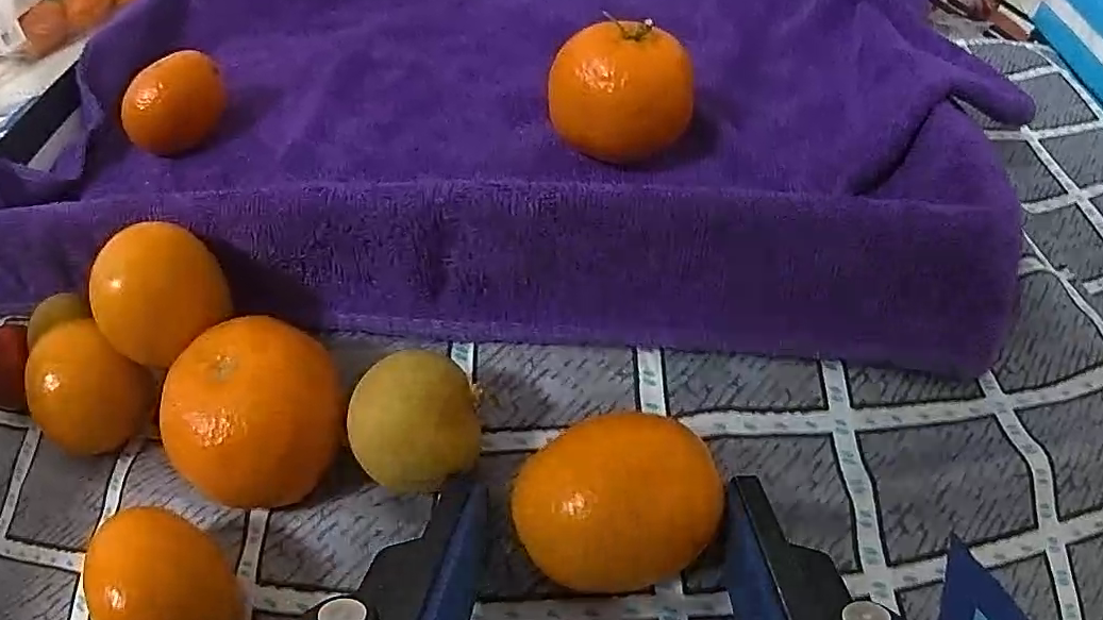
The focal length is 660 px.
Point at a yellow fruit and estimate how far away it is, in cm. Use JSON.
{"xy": [415, 418], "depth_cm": 11.5}
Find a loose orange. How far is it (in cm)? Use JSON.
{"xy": [616, 503], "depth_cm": 9.9}
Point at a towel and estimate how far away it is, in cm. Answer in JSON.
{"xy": [430, 112], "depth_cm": 20.5}
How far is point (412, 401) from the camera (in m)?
0.12
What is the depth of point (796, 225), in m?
0.13
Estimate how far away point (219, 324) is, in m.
0.12
